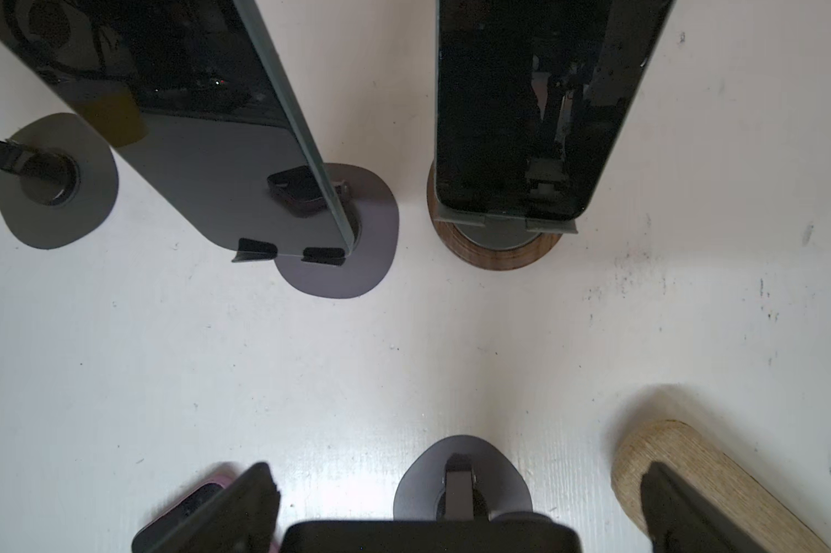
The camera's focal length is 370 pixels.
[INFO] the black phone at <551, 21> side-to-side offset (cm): right: 3.0
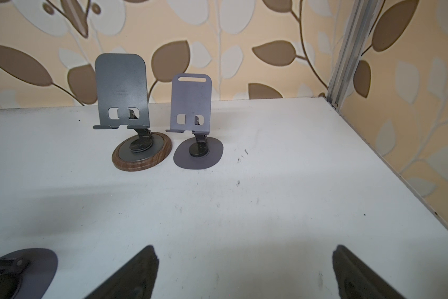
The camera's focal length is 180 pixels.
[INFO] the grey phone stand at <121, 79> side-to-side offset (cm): left: 17.2
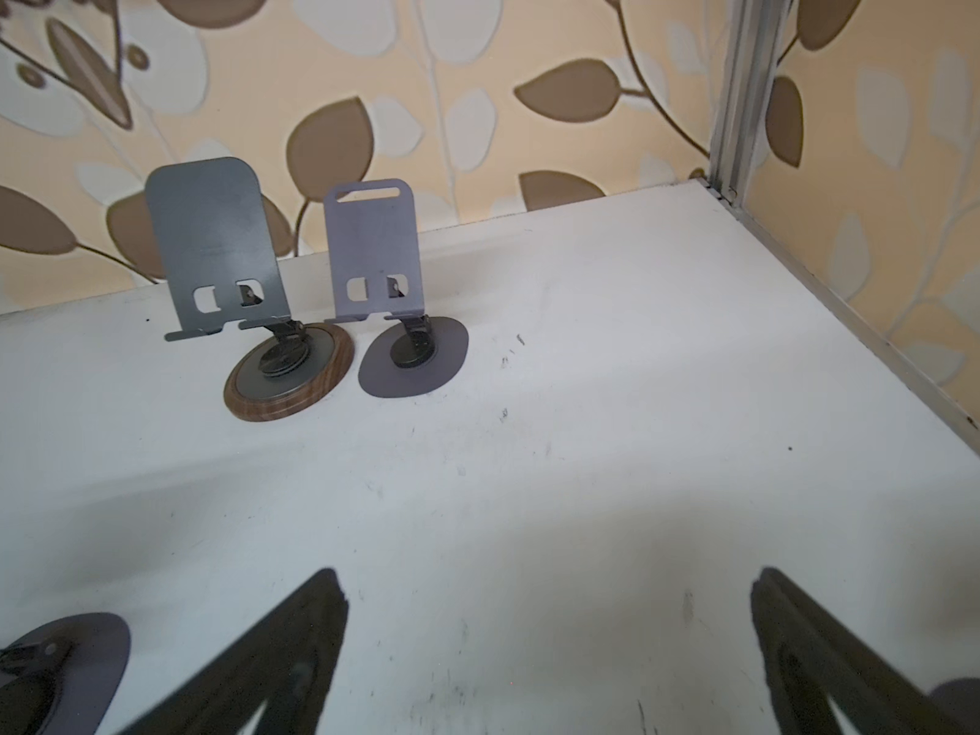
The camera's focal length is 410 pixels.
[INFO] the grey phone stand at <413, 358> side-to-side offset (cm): left: 9.6
